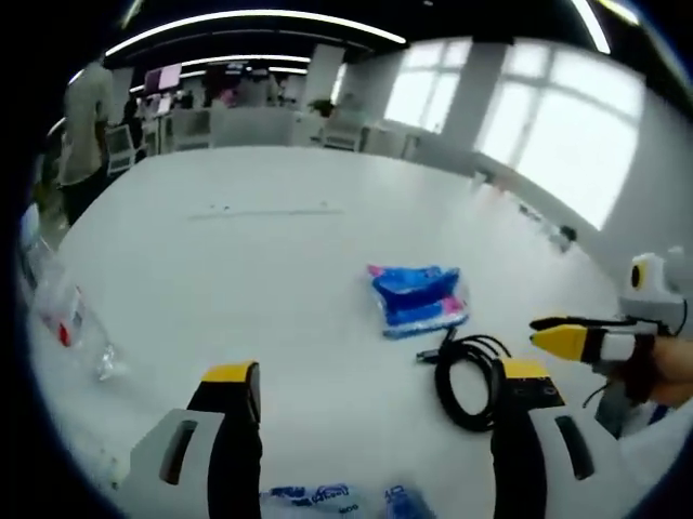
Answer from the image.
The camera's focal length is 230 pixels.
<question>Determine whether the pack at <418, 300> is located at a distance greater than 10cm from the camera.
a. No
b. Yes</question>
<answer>b</answer>
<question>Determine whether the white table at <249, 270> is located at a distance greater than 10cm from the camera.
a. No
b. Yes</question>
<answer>b</answer>
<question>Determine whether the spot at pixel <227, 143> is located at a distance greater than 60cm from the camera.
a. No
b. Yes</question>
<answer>b</answer>
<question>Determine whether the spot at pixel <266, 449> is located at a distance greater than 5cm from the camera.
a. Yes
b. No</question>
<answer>a</answer>
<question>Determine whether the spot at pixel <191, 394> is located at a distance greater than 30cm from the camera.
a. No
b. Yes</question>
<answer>a</answer>
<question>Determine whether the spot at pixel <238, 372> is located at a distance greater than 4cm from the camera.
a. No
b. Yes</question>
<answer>b</answer>
